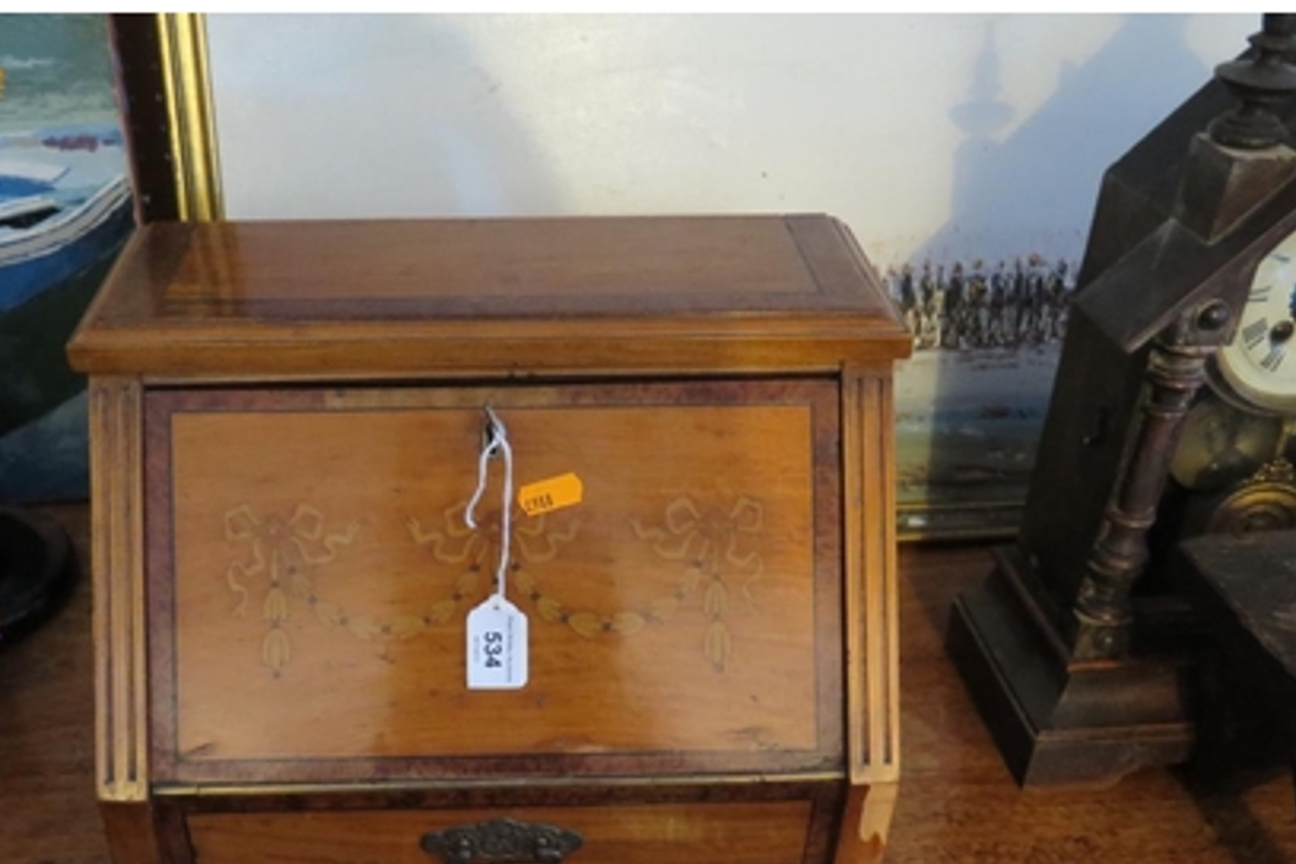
Give me a length estimate for the paper auction tag located at (497, 646).
about 4.0 centimetres
What's the grasp width for the paper auction tag located at (497, 646)?
about 2.5 centimetres
What is the distance between the cabinet drawer located at (506, 843) and the small mahogany cabinet located at (395, 547), measured point to point?
about 14.0 centimetres
